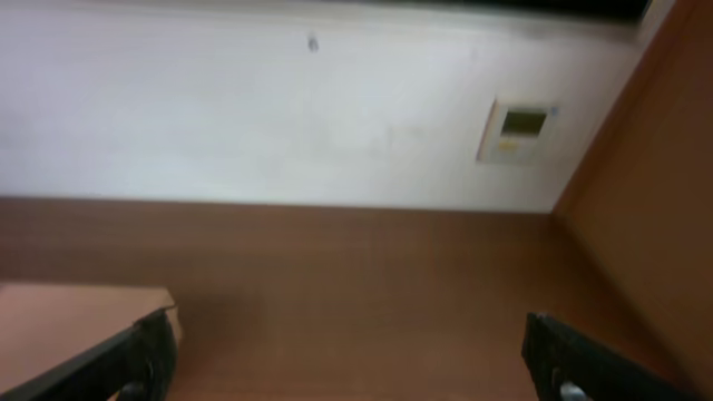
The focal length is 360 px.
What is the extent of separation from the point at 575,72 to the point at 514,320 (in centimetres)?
45.6

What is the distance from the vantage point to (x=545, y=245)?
0.75 meters

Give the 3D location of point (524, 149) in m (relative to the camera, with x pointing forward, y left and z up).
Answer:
(0.743, -0.352, 0.102)

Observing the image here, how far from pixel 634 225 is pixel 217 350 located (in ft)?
2.41

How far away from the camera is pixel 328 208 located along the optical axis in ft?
2.59

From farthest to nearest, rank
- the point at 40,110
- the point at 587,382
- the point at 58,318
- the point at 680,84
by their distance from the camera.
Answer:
the point at 40,110
the point at 680,84
the point at 58,318
the point at 587,382

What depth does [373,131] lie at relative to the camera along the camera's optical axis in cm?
70.1

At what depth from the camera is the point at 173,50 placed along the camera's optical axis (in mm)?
592

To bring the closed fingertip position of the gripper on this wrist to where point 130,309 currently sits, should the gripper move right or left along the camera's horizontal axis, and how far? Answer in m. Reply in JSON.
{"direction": "left", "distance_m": 0.266}

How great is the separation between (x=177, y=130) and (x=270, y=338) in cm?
41.7

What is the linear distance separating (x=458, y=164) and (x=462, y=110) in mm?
120

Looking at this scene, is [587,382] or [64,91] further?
[64,91]

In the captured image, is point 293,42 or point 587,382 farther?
point 293,42

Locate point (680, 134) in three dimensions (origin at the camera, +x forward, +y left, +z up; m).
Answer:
(0.576, -0.526, 0.104)

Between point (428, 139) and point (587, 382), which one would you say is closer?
point (587, 382)

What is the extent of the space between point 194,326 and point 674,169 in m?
0.80

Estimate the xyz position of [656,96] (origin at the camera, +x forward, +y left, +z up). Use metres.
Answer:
(0.618, -0.524, 0.178)

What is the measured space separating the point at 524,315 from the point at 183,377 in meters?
0.53

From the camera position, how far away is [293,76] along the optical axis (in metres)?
0.63

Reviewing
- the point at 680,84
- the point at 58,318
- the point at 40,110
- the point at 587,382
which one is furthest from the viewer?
the point at 40,110

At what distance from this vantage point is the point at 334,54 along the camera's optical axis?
0.61 metres

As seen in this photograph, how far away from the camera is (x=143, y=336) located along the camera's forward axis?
80mm

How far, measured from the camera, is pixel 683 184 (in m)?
0.57

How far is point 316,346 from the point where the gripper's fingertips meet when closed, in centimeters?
46.7

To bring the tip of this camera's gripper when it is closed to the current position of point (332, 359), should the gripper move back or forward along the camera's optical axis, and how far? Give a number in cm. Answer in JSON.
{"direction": "forward", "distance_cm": 41.4}

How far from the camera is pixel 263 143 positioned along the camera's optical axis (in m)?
0.70

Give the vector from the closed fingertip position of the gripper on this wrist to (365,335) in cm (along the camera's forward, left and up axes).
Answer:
(45.0, -1.9, -17.2)
